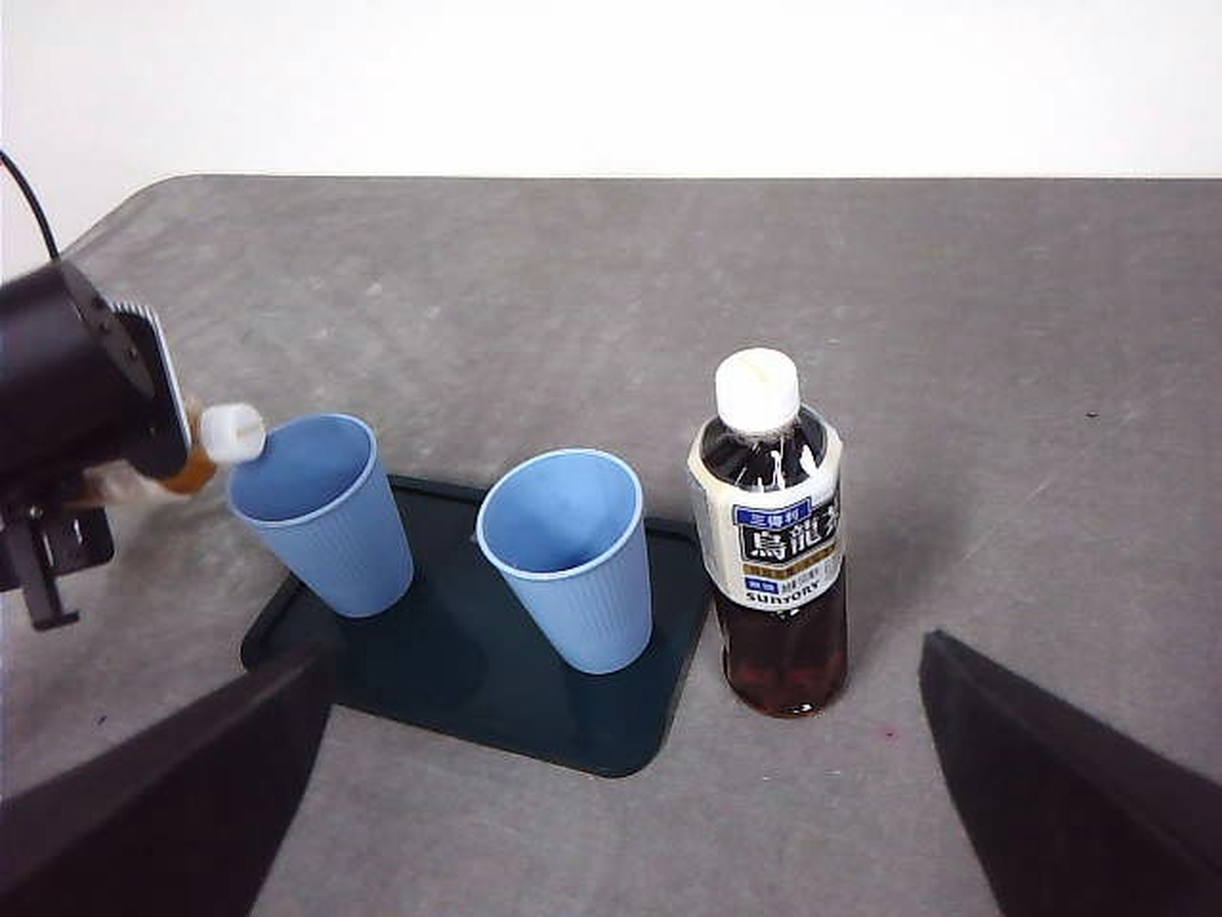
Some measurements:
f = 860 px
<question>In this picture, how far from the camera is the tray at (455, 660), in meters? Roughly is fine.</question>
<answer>0.50 meters</answer>
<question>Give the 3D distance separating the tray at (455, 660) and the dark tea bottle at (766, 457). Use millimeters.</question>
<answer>256 millimeters</answer>
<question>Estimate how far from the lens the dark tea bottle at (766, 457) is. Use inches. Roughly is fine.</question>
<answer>13 inches</answer>
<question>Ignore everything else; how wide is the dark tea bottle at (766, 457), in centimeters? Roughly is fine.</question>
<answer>6 centimeters</answer>
